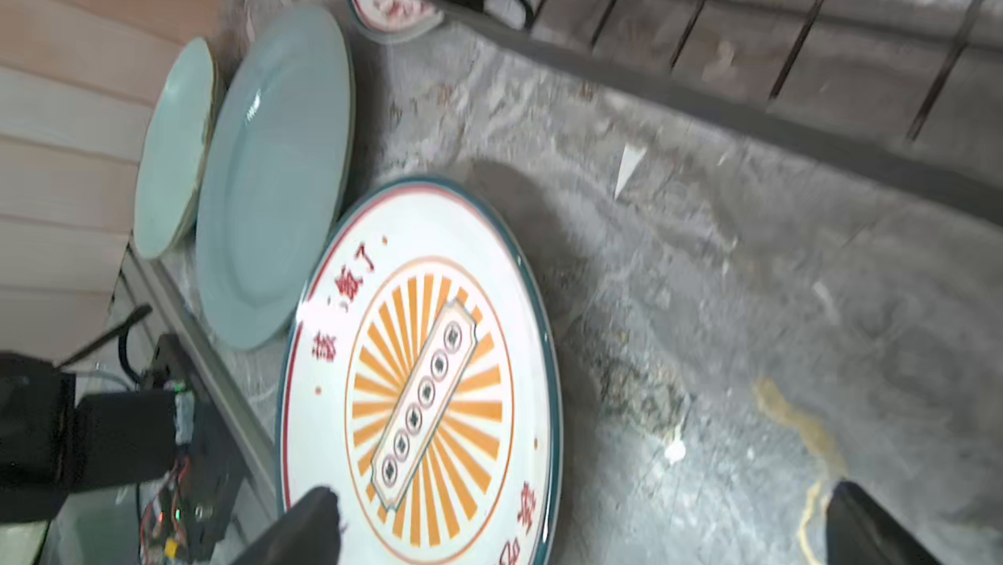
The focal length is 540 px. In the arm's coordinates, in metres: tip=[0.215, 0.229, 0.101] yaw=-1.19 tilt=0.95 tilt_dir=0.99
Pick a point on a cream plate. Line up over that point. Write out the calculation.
Cream plate: pixel (421, 415)
Spot straight below the gripper: (757, 451)
Gap right in the image: about -0.158 m
Gap up in the image: about 0.003 m
Image right, in the arm's axes = (cos(yaw), sin(yaw)) = (cos(-1.19), sin(-1.19)) = (0.372, -0.928)
Image up, in the arm's axes = (-sin(yaw), cos(yaw)) = (0.928, 0.372)
Move = gap right * image right + gap up * image up = -0.158 * (0.372, -0.928) + 0.003 * (0.928, 0.372) = (-0.056, 0.148) m
New position = tip + move = (0.215, 0.229) + (-0.056, 0.148) = (0.159, 0.377) m
Distance to move = sqrt((-0.056)^2 + 0.148^2) = 0.158 m
Lined up before the move (within 0.02 m)? 0.158 >= 0.02, so no
